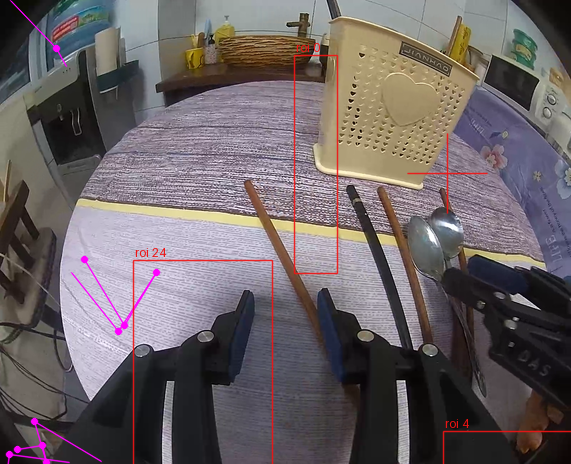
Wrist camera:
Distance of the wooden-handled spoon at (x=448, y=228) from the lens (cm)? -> Somewhere near 15.8cm.
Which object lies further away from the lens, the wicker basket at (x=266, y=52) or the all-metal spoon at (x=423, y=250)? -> the wicker basket
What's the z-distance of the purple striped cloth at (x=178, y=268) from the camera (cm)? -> Close to 13.8cm.
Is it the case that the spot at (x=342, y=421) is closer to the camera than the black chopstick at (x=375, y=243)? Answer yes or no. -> Yes.
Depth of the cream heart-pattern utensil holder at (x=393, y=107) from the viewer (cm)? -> The camera is 14.7cm from the cream heart-pattern utensil holder at (x=393, y=107).
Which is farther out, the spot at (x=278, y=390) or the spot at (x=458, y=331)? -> My answer is the spot at (x=458, y=331).
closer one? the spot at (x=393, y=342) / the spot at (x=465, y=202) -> The spot at (x=393, y=342) is nearer the lens.
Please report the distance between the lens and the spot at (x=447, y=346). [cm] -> That's 11.3cm.
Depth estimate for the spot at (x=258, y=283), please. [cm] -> Looks like 13.7cm.
